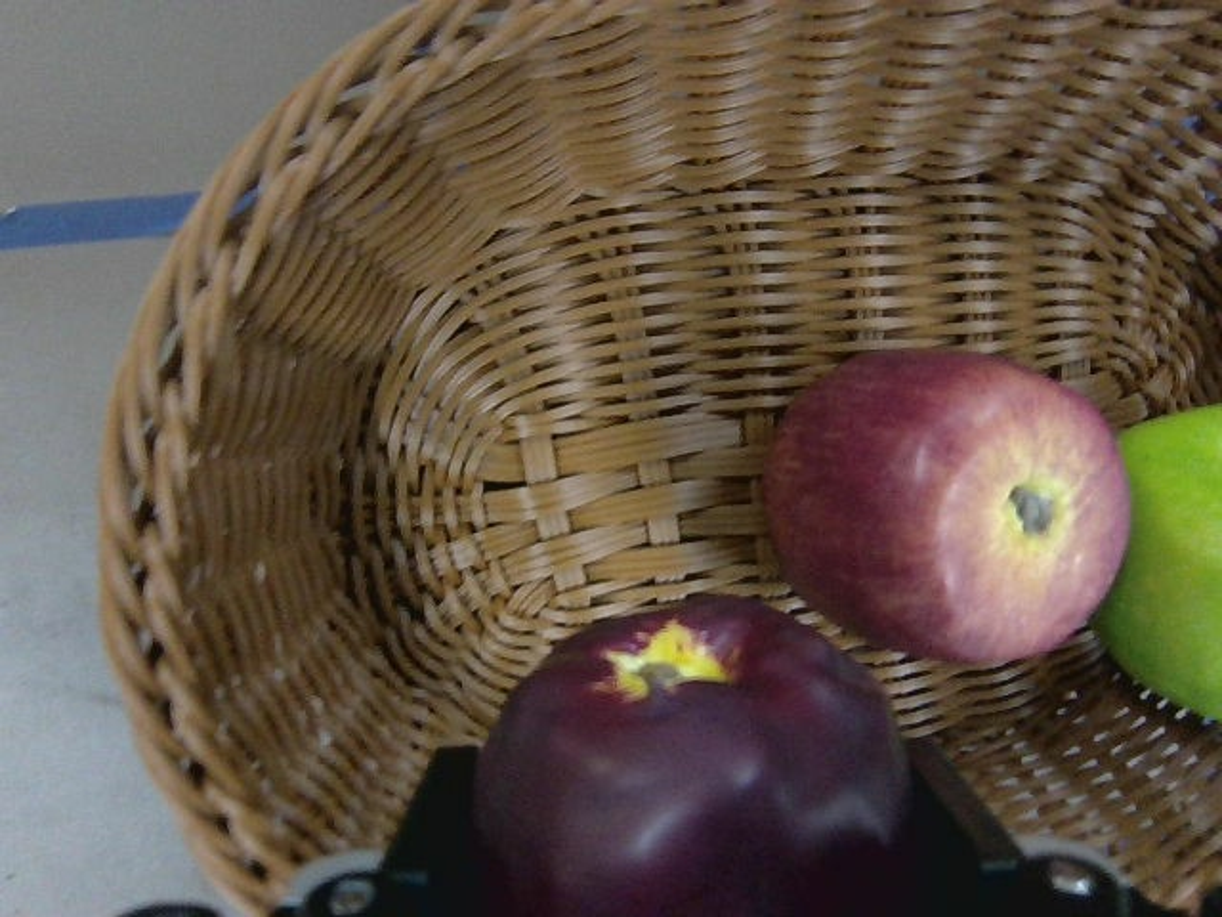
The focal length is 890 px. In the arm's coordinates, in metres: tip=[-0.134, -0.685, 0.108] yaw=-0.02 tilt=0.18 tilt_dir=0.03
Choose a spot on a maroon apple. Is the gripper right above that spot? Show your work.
Maroon apple: at (688, 767)
Going straight down, the gripper lands at: (680, 778)
Offset right in the picture ≈ -0.006 m
Offset up in the picture ≈ 0.018 m
Picture right, in the arm's axes = (cos(yaw), sin(yaw)) = (cos(-0.02), sin(-0.02)) = (1.000, -0.020)
Picture up, in the arm's axes = (-sin(yaw), cos(yaw)) = (0.020, 1.000)
Move = offset right · picture right + offset up · picture up = -0.006 · (1.000, -0.020) + 0.018 · (0.020, 1.000) = (-0.006, 0.018) m
Target = tip + move = (-0.134, -0.685) + (-0.006, 0.018) = (-0.140, -0.667) m
Length of the move = √((-0.006)² + 0.018²) = 0.019 m
Lined up (within 0.02 m)? 0.019 < 0.02, so yes
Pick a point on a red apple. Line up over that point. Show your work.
Red apple: at (946, 501)
Going straight down, the gripper lands at: (680, 778)
Offset right in the picture ≈ 0.061 m
Offset up in the picture ≈ 0.045 m
Picture right, in the arm's axes = (cos(yaw), sin(yaw)) = (cos(-0.02), sin(-0.02)) = (1.000, -0.020)
Picture up, in the arm's axes = (-sin(yaw), cos(yaw)) = (0.020, 1.000)
Move = offset right · picture right + offset up · picture up = 0.061 · (1.000, -0.020) + 0.045 · (0.020, 1.000) = (0.062, 0.044) m
Target = tip + move = (-0.134, -0.685) + (0.062, 0.044) = (-0.072, -0.641) m
Length of the move = √(0.062² + 0.044²) = 0.076 m
Already lined up (within 0.02 m)? 0.076 ≥ 0.02, so no
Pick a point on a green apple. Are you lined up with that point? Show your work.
Green apple: at (1175, 562)
Going straight down, the gripper lands at: (680, 778)
Offset right in the picture ≈ 0.133 m
Offset up in the picture ≈ 0.025 m
Picture right, in the arm's axes = (cos(yaw), sin(yaw)) = (cos(-0.02), sin(-0.02)) = (1.000, -0.020)
Picture up, in the arm's axes = (-sin(yaw), cos(yaw)) = (0.020, 1.000)
Move = offset right · picture right + offset up · picture up = 0.133 · (1.000, -0.020) + 0.025 · (0.020, 1.000) = (0.134, 0.022) m
Target = tip + move = (-0.134, -0.685) + (0.134, 0.022) = (0.000, -0.663) m
Length of the move = √(0.134² + 0.022²) = 0.136 m
Lined up (within 0.02 m)? 0.136 ≥ 0.02, so no
